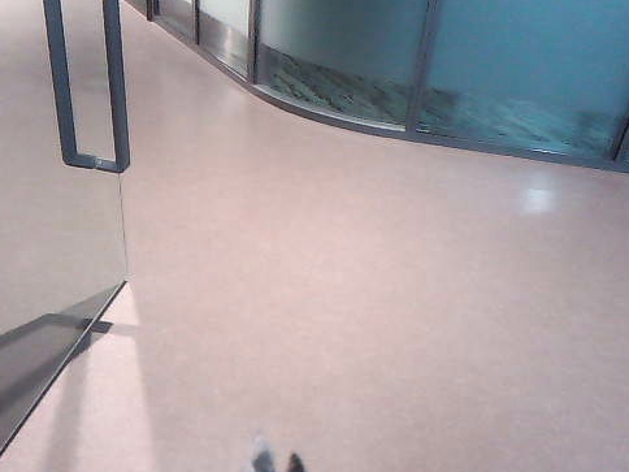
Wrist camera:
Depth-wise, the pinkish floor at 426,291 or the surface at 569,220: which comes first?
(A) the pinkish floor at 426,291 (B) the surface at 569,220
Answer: (A)
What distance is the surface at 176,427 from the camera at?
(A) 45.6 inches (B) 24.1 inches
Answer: (A)
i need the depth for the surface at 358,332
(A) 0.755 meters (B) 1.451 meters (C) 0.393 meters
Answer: (B)
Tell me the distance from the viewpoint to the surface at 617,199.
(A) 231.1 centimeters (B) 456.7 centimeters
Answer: (A)
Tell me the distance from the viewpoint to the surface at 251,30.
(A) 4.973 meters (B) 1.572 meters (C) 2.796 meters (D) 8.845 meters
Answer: (C)
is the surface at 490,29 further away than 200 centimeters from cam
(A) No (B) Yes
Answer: (B)
